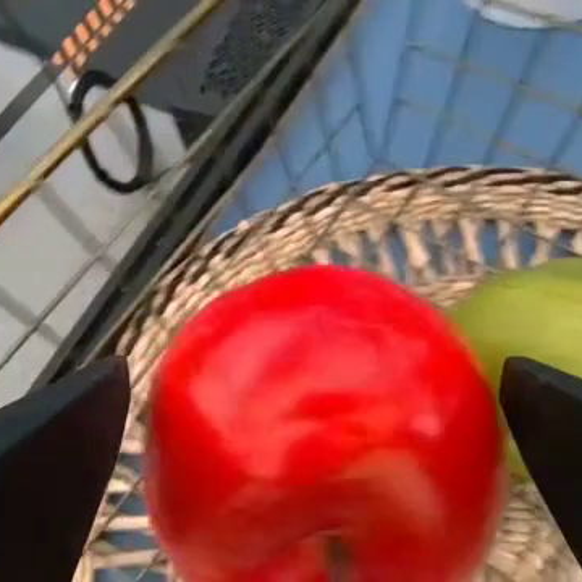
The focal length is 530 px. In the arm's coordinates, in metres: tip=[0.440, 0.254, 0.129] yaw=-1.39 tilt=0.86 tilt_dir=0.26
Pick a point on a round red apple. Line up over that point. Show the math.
Round red apple: at (324, 424)
Spot straight below the gripper: (316, 387)
Error right in the picture ≈ 0.002 m
Error up in the picture ≈ -0.013 m
Picture right, in the arm's axes = (cos(yaw), sin(yaw)) = (cos(-1.39), sin(-1.39)) = (0.180, -0.984)
Picture up, in the arm's axes = (-sin(yaw), cos(yaw)) = (0.984, 0.180)
Move = error right * picture right + error up * picture up = 0.002 * (0.180, -0.984) + (-0.013) * (0.984, 0.180) = (-0.012, -0.004) m
Target = tip + move = (0.440, 0.254) + (-0.012, -0.004) = (0.428, 0.250) m
Length of the move = sqrt((-0.012)^2 + (-0.004)^2) = 0.013 m
Lined up already (within 0.02 m)? 0.013 < 0.02, so yes
